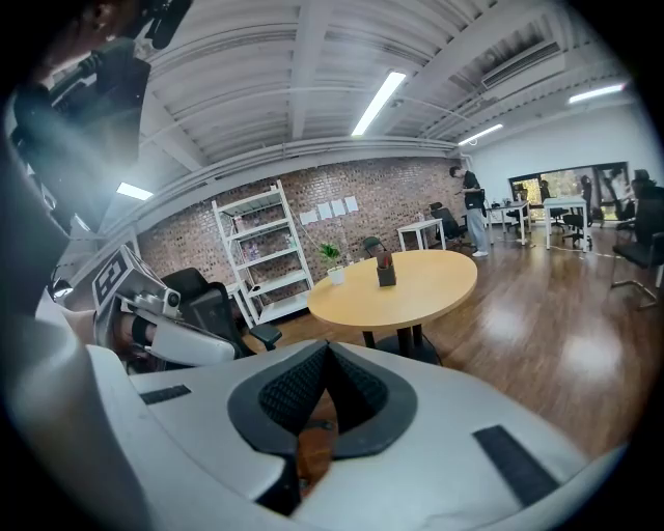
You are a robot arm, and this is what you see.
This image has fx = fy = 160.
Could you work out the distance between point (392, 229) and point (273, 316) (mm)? 2744 mm.
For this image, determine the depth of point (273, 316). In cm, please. 213.3 cm.
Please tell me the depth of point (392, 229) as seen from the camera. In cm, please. 305.7 cm.
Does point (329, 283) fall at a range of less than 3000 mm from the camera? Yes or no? Yes.
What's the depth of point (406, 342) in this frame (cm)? 71.2 cm.
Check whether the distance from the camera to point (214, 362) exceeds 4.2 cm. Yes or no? Yes.
